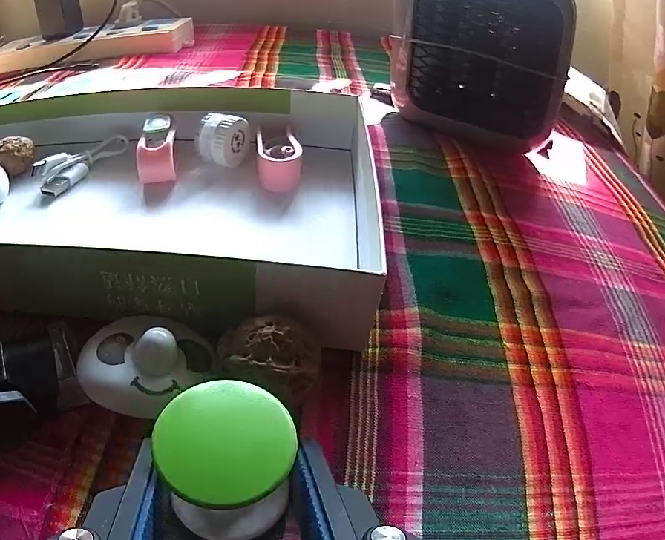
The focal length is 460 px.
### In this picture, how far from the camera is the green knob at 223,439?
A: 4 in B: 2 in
A: 4 in

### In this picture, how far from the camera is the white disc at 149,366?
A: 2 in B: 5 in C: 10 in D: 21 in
B: 5 in

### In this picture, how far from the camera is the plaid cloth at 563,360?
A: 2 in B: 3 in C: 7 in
C: 7 in

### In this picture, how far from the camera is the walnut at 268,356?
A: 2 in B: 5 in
B: 5 in

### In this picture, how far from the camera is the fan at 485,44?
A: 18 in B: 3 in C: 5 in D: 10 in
D: 10 in

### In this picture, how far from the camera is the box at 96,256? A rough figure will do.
5 in

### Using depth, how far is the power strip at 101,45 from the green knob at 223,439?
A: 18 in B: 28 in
A: 18 in

